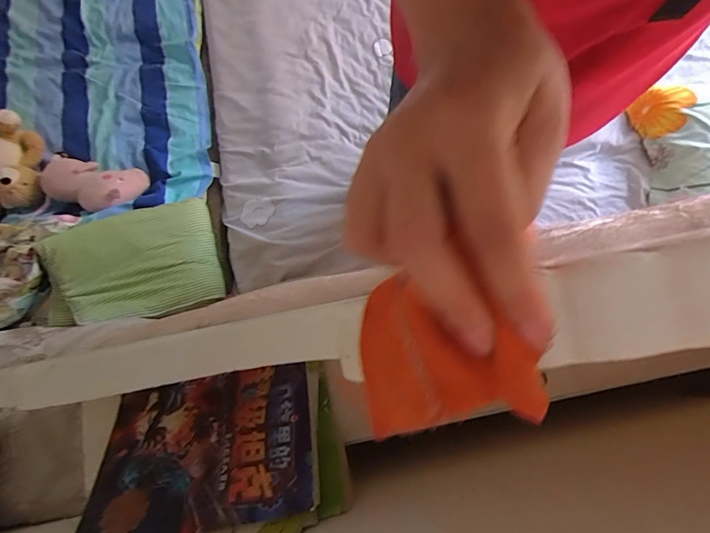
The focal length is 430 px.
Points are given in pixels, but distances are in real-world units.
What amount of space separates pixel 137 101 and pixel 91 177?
0.927 feet

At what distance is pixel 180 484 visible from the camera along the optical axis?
0.389 m

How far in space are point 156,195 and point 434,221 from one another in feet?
3.650

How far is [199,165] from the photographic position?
117.0cm

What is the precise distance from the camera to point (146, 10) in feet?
4.242

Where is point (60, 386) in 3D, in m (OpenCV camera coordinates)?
(-0.229, 0.093, 0.333)

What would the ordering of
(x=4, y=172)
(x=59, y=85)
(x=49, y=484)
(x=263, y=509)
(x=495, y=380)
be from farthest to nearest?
1. (x=59, y=85)
2. (x=4, y=172)
3. (x=49, y=484)
4. (x=263, y=509)
5. (x=495, y=380)

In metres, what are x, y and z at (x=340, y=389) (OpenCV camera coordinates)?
(-0.017, 0.146, 0.510)

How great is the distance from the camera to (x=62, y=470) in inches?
25.55

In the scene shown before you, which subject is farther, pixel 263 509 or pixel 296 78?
pixel 296 78

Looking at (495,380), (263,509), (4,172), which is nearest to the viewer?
(495,380)

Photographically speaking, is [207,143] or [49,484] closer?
[49,484]

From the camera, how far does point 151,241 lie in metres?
1.008

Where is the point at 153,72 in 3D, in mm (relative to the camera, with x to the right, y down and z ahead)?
(-612, -592, 1306)

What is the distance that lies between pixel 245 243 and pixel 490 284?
0.987m

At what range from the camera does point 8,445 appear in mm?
646

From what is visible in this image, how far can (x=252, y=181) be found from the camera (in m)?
1.140

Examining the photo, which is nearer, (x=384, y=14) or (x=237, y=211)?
(x=237, y=211)

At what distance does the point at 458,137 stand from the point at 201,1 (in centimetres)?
146.8

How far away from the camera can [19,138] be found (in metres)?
1.181

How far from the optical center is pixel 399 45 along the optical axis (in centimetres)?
66.7

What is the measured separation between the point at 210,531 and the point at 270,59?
45.15 inches

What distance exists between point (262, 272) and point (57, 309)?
1.615 ft
